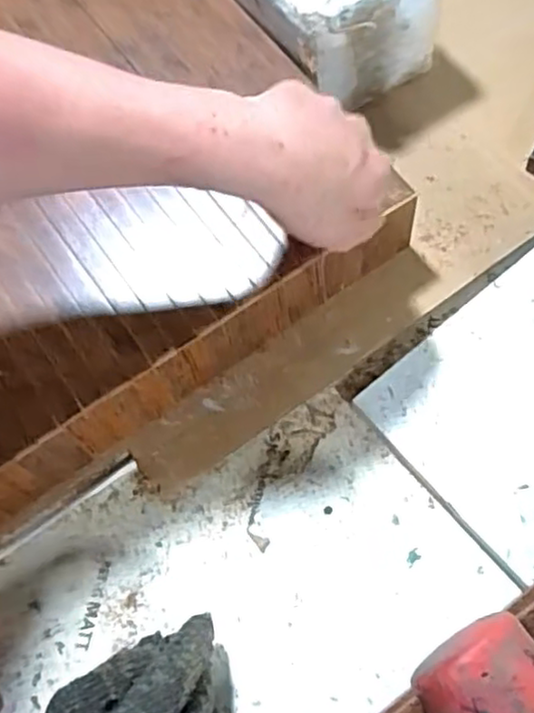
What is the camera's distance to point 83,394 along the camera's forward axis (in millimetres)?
420

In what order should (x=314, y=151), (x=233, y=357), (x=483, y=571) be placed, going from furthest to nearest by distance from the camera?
(x=233, y=357) → (x=483, y=571) → (x=314, y=151)

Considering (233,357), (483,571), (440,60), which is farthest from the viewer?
(440,60)

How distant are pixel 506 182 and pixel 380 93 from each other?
12.4cm

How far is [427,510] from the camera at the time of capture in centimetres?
44.6

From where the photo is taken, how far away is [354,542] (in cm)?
44.2

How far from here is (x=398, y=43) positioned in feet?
1.705

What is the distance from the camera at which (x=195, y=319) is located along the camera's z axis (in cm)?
43.3

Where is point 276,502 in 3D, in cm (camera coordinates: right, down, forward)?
(0.7, 9.6, 45.8)

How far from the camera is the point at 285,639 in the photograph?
1.387 feet

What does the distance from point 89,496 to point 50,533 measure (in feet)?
0.107

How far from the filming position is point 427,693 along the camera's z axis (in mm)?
320

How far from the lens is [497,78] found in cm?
57.2

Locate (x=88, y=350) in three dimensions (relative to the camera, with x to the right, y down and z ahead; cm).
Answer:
(-10.4, -0.2, 43.0)

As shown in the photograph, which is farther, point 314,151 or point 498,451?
point 498,451

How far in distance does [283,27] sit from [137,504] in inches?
13.39

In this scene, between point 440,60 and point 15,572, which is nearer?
point 15,572

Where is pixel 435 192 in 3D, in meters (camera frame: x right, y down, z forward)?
(0.129, -0.124, 0.529)

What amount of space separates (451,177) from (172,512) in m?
0.322

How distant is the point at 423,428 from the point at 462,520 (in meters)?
0.065

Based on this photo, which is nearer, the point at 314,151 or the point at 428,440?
the point at 314,151

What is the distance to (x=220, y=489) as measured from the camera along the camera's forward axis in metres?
0.464

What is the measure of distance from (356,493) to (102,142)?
25.9cm
